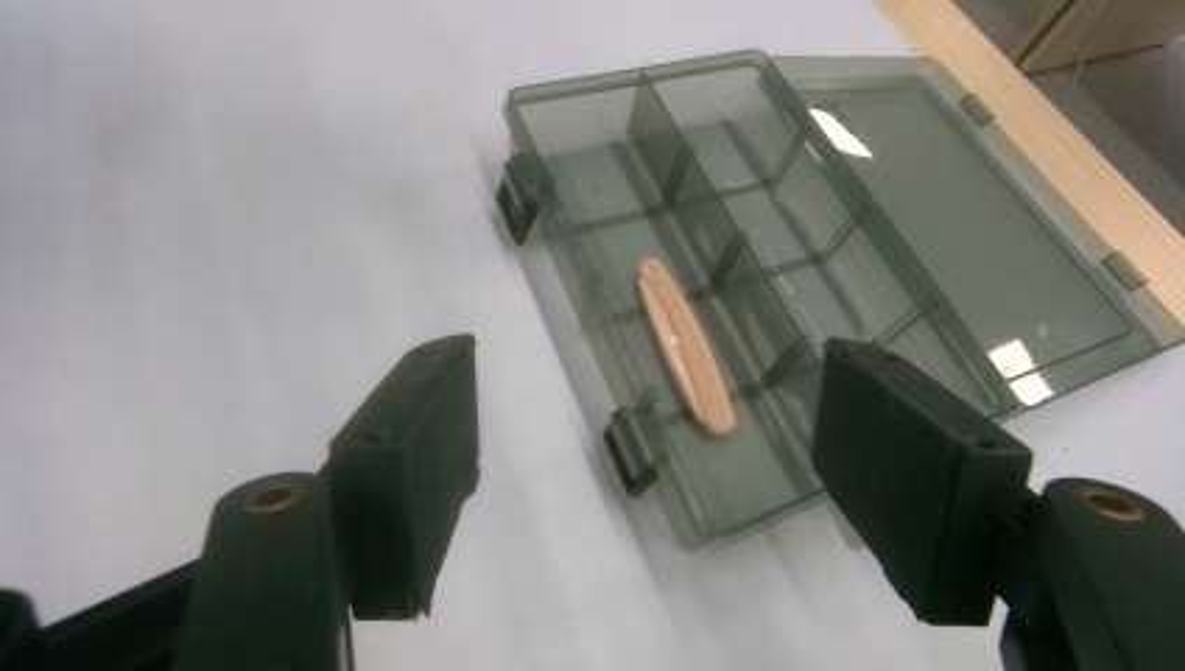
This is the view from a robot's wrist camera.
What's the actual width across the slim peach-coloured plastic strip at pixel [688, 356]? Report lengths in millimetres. It's about 18 millimetres across.
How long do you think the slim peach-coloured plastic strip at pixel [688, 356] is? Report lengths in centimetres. 8.2 centimetres or so.
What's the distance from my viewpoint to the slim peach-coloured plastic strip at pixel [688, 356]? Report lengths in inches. 9.5 inches, roughly.
